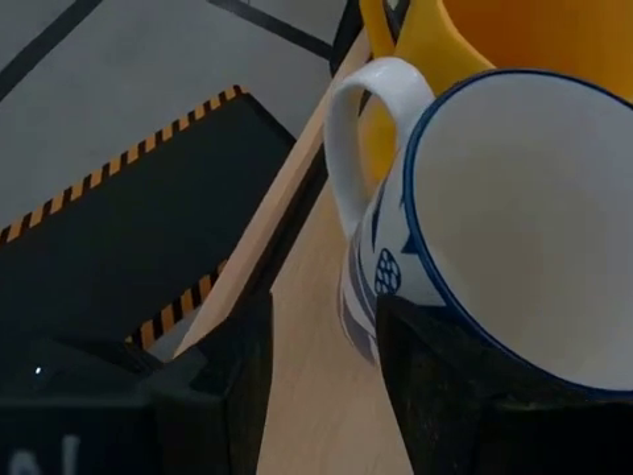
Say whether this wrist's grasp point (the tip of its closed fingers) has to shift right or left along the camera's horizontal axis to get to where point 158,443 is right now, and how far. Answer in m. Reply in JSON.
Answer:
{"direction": "left", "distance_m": 0.017}

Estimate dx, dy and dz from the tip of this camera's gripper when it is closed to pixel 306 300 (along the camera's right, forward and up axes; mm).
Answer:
(-9, 81, -8)

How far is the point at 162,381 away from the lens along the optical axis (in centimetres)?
6.1

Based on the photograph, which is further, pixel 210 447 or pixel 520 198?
pixel 520 198

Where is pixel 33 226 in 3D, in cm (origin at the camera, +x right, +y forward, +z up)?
(-74.3, 107.4, 3.0)

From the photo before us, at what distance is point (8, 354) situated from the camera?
0.953m

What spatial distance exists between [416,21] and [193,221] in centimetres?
107.2

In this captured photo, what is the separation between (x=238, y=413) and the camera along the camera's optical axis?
6.5 centimetres

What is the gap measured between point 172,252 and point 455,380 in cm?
111.9

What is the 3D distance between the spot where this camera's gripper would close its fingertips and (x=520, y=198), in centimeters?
6.3

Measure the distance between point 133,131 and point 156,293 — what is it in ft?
1.798

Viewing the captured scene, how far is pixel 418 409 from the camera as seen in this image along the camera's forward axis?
0.081 m

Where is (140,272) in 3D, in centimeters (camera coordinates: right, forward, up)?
(-45.5, 107.6, -9.0)

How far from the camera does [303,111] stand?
1.439 metres

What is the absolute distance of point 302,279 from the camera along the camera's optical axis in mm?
193

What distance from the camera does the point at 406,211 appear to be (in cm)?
9.4

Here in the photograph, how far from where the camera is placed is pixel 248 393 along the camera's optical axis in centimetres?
7.1

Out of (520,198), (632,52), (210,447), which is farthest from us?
(632,52)

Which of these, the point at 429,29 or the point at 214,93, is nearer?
the point at 429,29

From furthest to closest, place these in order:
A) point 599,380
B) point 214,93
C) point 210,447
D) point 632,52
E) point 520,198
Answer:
point 214,93 → point 632,52 → point 520,198 → point 599,380 → point 210,447

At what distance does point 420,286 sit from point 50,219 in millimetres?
1226

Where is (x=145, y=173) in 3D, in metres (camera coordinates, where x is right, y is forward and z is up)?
(-0.481, 1.176, 0.180)

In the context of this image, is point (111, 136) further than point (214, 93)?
No

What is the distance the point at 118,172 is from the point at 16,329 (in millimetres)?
473

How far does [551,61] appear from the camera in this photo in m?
0.187

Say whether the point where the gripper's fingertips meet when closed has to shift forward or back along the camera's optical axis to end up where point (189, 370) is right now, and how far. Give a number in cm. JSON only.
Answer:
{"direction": "back", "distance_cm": 4.5}

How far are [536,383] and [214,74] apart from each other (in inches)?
60.11
